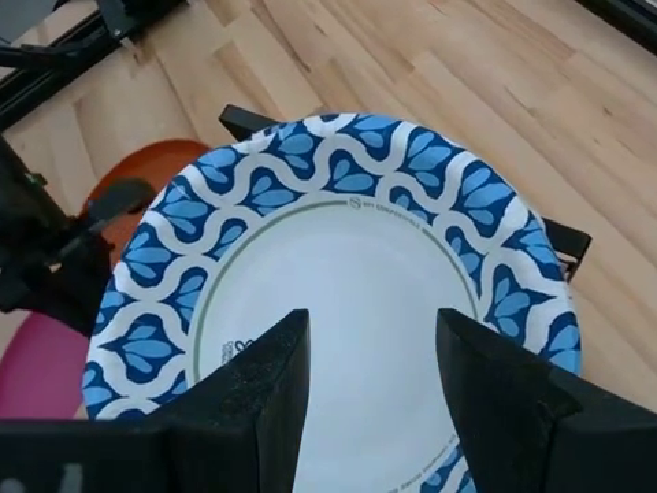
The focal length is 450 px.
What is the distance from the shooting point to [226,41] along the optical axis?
22.02 inches

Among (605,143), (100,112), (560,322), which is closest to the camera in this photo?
(560,322)

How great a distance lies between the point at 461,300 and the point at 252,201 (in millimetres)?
103

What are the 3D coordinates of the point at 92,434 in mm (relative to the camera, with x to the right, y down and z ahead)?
(-19, 15, 35)

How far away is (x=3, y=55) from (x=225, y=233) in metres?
0.568

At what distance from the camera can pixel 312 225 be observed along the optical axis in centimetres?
21.1

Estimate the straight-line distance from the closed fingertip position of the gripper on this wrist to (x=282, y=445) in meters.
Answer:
0.042

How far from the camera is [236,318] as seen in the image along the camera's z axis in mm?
213

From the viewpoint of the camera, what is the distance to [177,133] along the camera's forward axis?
523 mm

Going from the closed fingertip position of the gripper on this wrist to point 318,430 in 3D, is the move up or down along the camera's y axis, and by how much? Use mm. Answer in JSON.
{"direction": "down", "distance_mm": 59}

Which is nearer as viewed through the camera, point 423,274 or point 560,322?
point 560,322

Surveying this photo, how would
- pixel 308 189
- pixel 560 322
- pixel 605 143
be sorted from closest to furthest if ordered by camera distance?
pixel 560 322 < pixel 308 189 < pixel 605 143

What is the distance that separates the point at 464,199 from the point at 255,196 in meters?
0.095

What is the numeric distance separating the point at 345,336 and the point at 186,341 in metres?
0.072

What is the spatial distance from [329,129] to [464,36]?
340 millimetres

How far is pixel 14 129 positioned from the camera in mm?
633

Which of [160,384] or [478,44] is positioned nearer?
[160,384]

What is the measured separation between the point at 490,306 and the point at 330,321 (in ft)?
0.241

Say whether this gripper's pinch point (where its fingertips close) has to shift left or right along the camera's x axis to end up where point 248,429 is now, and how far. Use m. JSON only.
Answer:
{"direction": "left", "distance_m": 0.023}

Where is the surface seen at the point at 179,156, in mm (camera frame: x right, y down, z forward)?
(-155, -94, 468)

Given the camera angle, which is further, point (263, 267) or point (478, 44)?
point (478, 44)

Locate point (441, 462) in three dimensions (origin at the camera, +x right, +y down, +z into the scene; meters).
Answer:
(0.042, 0.081, 0.164)

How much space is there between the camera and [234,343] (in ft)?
0.690

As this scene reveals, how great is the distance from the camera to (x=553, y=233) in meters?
0.173

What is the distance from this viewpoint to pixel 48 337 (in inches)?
17.43

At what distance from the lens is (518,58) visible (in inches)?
16.45

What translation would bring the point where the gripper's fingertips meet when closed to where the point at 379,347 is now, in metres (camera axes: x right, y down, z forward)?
(0.010, 0.024, 0.084)
